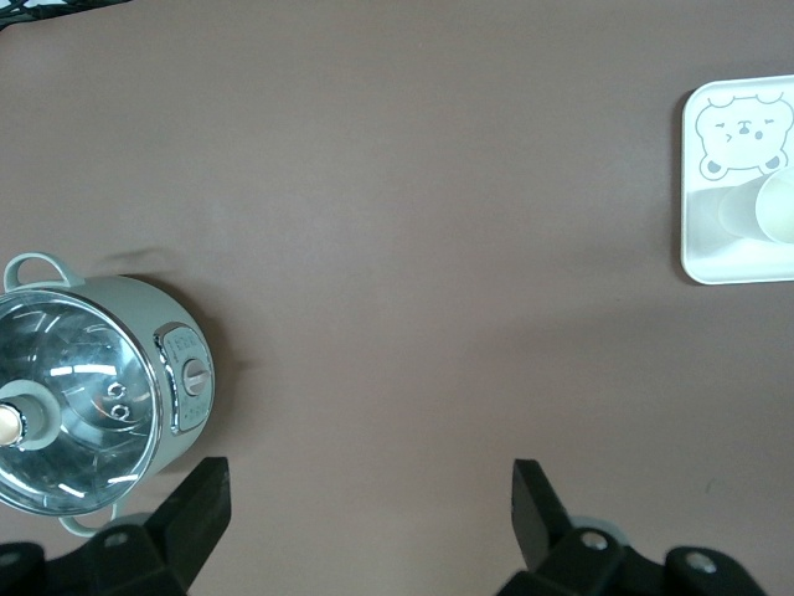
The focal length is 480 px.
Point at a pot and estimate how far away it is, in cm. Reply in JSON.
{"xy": [92, 399], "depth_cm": 54.7}
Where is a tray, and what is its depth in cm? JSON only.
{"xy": [731, 186], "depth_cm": 53.7}
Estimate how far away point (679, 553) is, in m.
0.098
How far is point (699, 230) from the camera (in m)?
0.544
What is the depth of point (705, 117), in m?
0.529
